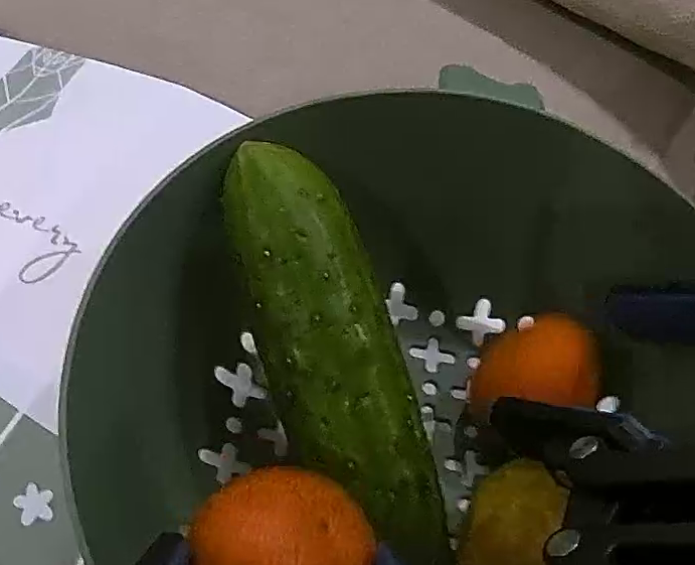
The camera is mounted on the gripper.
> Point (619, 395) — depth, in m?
0.231
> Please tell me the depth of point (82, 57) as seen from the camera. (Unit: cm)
32.6
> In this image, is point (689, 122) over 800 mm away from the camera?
Nope
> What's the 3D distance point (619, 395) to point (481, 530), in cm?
7.5
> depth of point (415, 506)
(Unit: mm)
184
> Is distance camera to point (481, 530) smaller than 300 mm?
Yep
